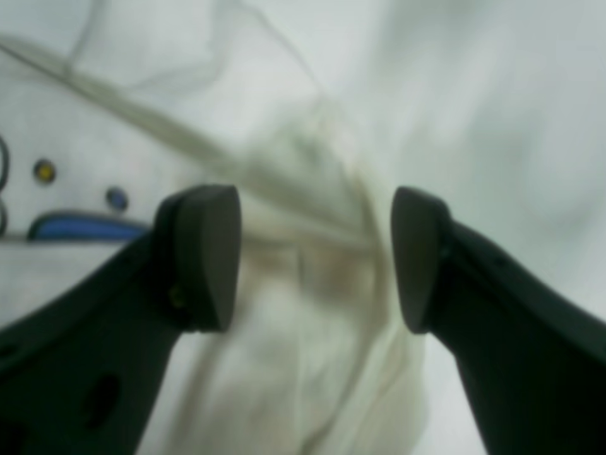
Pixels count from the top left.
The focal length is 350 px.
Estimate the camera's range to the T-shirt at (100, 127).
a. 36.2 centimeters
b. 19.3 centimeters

b

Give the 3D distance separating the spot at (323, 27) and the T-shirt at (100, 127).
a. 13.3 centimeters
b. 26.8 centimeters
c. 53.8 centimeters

a

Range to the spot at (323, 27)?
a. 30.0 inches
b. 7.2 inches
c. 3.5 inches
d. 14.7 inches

b

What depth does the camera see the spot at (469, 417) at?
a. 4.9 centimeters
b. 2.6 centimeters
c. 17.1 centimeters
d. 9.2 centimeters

c

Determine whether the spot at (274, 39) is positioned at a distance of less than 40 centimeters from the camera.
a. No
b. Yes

b

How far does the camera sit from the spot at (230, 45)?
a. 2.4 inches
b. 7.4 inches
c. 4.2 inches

b

